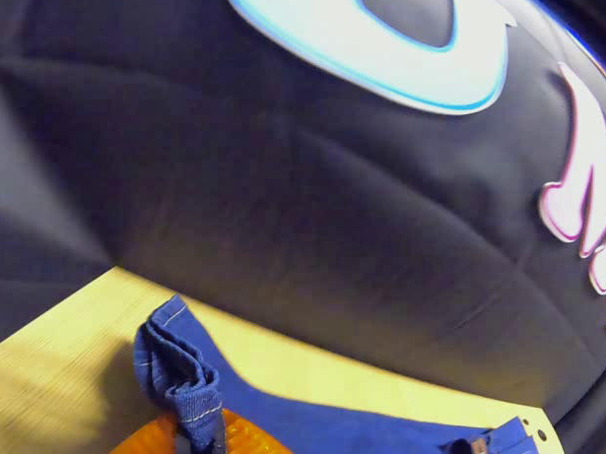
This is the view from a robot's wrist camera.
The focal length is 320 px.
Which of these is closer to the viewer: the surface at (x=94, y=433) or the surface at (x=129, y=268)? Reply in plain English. That would be the surface at (x=94, y=433).
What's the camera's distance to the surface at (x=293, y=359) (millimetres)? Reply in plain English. That's 382 millimetres.
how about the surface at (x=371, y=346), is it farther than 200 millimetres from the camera yes
